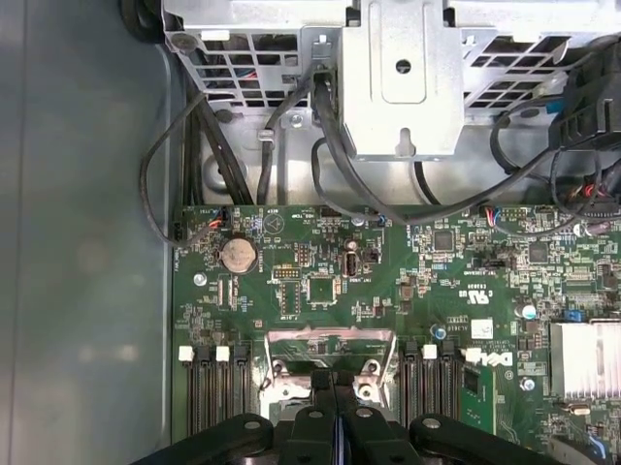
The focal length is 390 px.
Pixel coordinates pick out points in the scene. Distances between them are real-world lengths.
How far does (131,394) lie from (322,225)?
134mm

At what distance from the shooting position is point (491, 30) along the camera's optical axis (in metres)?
0.158

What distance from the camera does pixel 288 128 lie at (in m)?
0.247

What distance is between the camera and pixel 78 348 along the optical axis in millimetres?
138

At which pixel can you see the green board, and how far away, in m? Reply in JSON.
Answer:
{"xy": [320, 263], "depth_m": 0.231}

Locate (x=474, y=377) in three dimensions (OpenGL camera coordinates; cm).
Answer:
(9.0, -7.6, -20.7)

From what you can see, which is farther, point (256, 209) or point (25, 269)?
point (256, 209)

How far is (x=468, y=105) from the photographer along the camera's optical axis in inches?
9.30

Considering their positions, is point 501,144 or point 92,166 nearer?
point 92,166

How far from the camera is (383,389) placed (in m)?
0.222

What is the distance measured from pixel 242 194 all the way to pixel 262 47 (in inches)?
3.70

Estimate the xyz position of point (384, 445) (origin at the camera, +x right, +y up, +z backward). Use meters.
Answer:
(0.019, -0.051, -0.093)

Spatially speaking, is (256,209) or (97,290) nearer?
(97,290)

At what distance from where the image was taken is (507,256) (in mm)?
231

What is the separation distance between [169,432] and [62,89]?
188mm

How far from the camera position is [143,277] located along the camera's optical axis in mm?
195

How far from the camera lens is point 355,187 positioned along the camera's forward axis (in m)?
0.179

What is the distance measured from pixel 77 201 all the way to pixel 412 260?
175 mm
